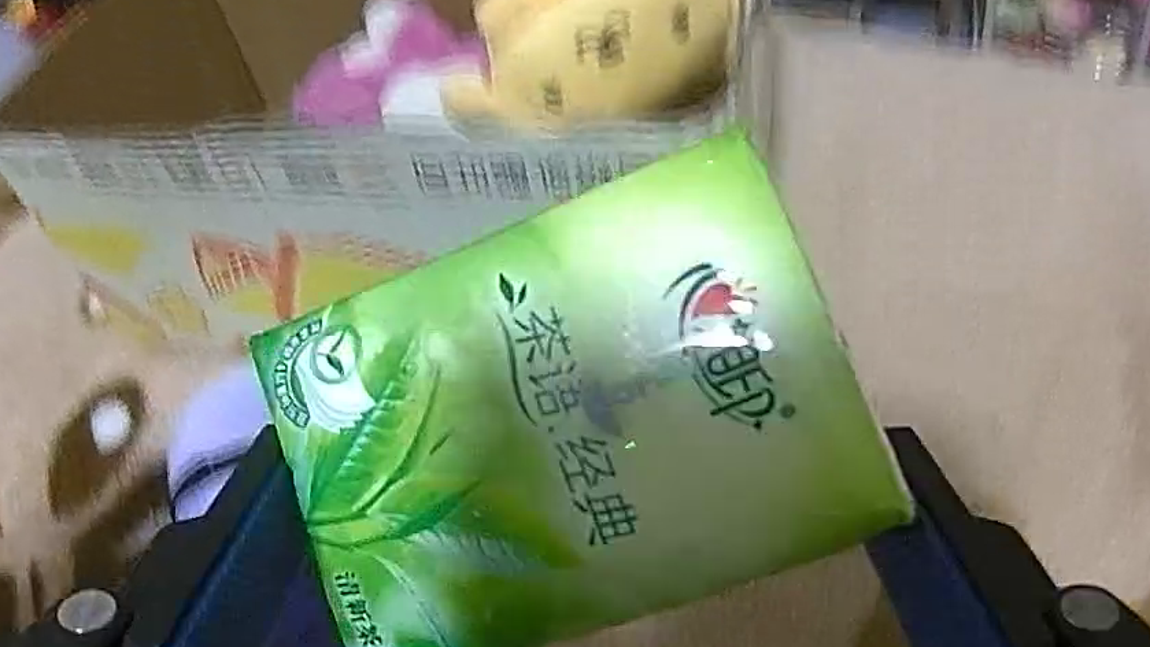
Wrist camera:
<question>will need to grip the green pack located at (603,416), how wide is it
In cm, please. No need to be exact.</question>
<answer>5</answer>
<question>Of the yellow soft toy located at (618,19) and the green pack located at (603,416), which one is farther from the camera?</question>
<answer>yellow soft toy</answer>
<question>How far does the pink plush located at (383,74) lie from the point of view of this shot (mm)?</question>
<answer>319</answer>
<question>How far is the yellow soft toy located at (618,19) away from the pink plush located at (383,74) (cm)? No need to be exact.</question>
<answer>11</answer>
